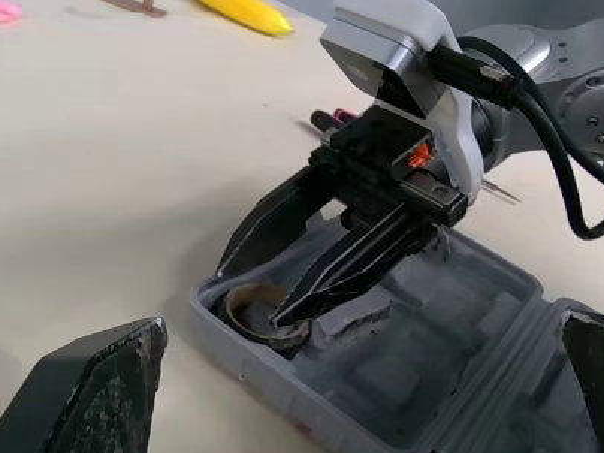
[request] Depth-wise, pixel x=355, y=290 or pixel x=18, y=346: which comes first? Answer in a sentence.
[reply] It looks like pixel x=18, y=346 is nearer.
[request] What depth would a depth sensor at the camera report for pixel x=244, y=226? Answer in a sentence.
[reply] That's 0.274 meters.
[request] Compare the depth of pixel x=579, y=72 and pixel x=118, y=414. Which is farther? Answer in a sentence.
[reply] Pixel x=579, y=72 sits farther back.
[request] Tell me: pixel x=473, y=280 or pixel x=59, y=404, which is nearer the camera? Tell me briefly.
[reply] pixel x=59, y=404
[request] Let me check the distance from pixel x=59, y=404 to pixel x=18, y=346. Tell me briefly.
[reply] Just about 0.172 meters.
